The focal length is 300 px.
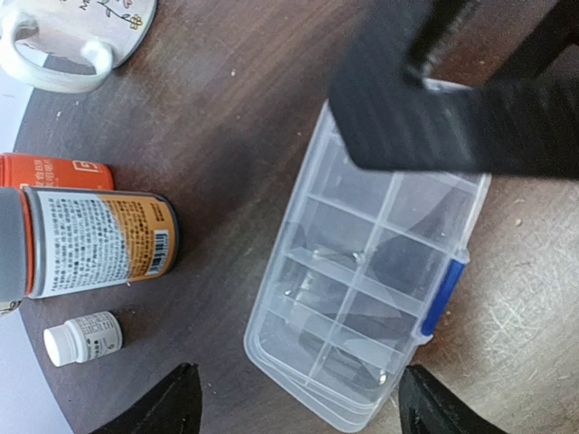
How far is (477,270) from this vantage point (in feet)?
0.354

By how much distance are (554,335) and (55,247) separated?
213 mm

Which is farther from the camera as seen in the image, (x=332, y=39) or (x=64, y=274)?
(x=332, y=39)

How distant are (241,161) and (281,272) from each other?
6.0 centimetres

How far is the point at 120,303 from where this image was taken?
0.667ft

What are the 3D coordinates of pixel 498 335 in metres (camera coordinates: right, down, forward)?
(0.084, 0.046, 0.103)

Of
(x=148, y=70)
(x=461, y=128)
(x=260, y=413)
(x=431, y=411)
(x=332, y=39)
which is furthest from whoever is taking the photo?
(x=148, y=70)

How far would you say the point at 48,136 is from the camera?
27.5cm

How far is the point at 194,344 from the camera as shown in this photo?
170 millimetres

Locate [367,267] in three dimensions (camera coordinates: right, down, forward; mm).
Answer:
(30, 17, 125)

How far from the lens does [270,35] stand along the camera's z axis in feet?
0.472

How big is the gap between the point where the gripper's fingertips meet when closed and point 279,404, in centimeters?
7.1

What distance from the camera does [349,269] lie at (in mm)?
128

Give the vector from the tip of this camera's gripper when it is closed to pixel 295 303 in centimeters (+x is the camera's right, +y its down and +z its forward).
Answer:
(-0.2, -1.8, 4.4)

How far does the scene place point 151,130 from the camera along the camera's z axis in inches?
7.20

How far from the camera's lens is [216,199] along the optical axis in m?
0.159

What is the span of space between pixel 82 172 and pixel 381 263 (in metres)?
0.201

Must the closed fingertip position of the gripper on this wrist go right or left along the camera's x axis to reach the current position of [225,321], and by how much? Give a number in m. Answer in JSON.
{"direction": "left", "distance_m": 0.041}

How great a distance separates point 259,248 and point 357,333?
6.2cm

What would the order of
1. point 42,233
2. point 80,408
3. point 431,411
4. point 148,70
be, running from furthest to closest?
point 80,408, point 148,70, point 42,233, point 431,411

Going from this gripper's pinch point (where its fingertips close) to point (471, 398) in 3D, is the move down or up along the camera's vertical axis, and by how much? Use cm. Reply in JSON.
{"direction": "down", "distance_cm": 2.5}

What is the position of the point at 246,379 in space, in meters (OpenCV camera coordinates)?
(-0.029, 0.086, 0.155)

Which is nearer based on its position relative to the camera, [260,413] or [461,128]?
[461,128]

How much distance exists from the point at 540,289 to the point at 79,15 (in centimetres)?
30.1

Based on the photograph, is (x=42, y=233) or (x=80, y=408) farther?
(x=80, y=408)

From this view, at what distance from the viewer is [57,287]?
0.344 feet

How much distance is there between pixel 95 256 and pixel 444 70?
176 mm
